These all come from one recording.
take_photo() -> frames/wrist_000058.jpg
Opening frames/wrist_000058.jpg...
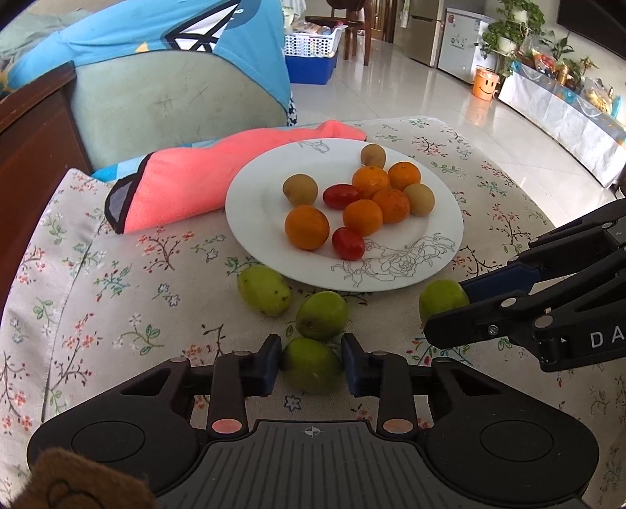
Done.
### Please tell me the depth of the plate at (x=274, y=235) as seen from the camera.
0.214 m

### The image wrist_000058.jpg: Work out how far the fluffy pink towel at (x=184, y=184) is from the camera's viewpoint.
0.241 m

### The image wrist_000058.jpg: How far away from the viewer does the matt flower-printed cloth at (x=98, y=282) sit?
0.199 m

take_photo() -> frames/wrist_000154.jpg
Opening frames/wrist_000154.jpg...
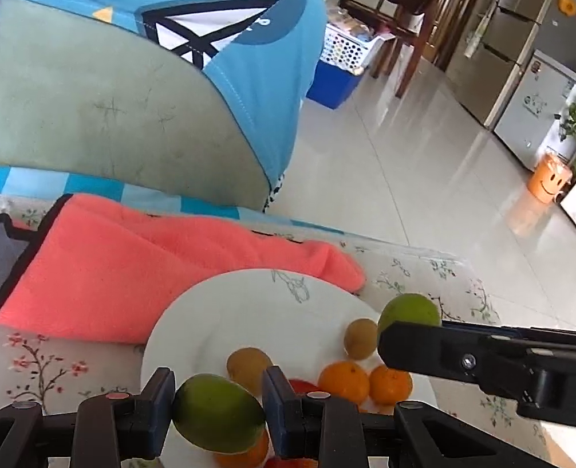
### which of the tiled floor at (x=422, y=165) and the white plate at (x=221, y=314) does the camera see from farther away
the tiled floor

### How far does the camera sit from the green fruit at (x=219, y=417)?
0.125 m

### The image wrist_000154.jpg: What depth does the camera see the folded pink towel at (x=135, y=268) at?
0.267 m

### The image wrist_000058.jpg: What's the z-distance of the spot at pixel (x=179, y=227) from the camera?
0.238 m

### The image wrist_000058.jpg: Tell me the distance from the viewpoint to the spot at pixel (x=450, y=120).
1.311 m

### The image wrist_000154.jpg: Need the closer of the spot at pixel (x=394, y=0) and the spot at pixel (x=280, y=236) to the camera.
the spot at pixel (x=280, y=236)

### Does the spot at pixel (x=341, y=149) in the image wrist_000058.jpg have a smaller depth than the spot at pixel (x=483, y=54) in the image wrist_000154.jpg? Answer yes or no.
yes

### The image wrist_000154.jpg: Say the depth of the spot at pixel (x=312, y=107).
1.706 m

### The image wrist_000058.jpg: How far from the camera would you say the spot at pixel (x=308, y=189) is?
0.230 m

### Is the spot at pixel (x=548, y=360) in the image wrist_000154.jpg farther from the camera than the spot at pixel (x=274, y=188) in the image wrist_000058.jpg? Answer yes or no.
no

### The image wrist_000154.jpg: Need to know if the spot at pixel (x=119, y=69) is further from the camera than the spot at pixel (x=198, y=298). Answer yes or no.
yes

